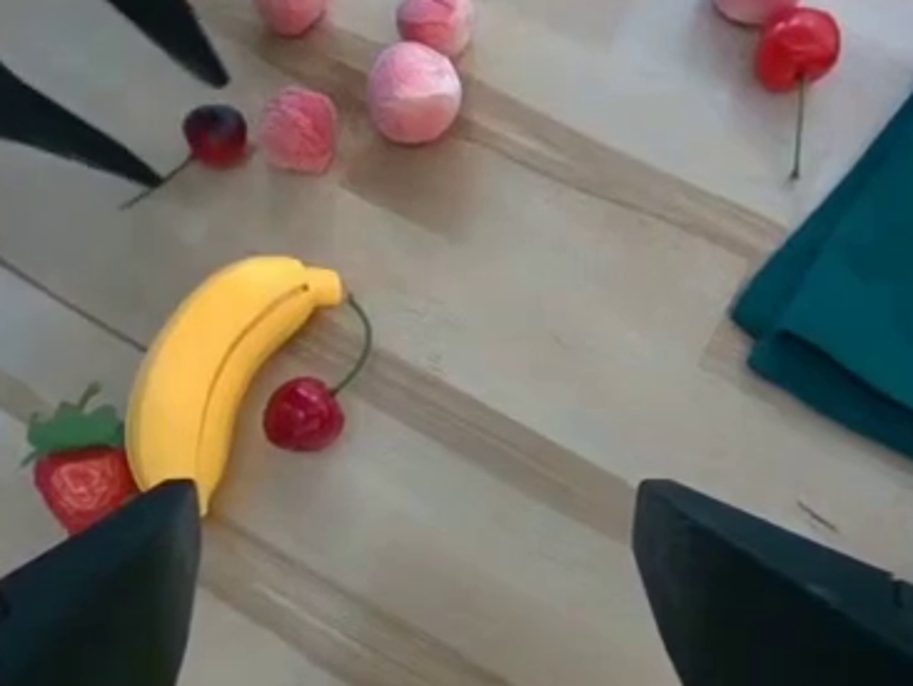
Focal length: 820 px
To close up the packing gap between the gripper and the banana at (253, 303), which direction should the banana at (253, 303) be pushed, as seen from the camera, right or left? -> right
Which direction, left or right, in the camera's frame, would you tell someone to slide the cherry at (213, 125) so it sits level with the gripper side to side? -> right
